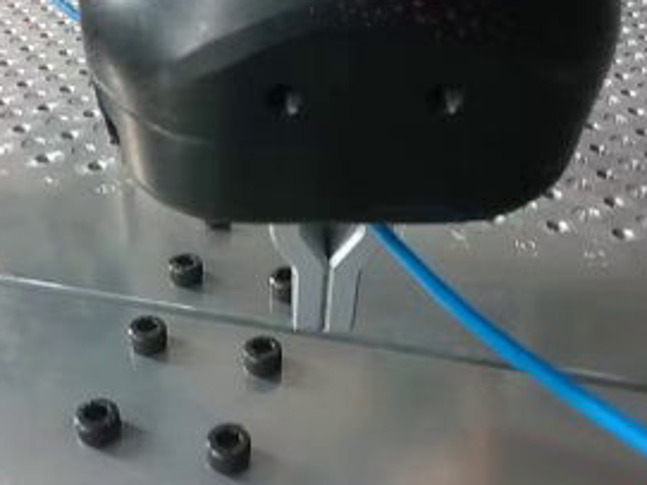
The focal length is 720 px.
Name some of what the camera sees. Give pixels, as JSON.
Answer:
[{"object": "blue cable", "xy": [545, 373]}]

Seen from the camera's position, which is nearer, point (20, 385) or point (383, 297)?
point (20, 385)

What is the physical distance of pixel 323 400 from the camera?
0.171 meters

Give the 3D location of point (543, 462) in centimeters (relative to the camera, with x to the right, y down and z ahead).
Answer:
(4.8, 4.8, 16.1)

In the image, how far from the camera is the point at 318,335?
19.0 centimetres

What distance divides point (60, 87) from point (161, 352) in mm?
181

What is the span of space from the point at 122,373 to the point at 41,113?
159mm

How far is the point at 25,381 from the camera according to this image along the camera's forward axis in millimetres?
170

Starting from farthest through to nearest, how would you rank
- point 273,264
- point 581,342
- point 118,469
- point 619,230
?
point 619,230
point 273,264
point 581,342
point 118,469

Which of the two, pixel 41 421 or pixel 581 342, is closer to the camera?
pixel 41 421

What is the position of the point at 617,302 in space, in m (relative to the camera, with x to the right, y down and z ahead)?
(0.082, 0.017, 0.211)

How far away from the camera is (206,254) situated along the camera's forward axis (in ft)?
0.716

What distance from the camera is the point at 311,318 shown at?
15.7 cm

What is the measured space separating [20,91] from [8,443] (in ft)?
0.651

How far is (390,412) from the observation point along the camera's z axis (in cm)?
17.0

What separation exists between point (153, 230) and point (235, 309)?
0.155ft

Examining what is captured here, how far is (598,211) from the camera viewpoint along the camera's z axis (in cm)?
25.2

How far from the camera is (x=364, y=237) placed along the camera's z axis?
0.144m
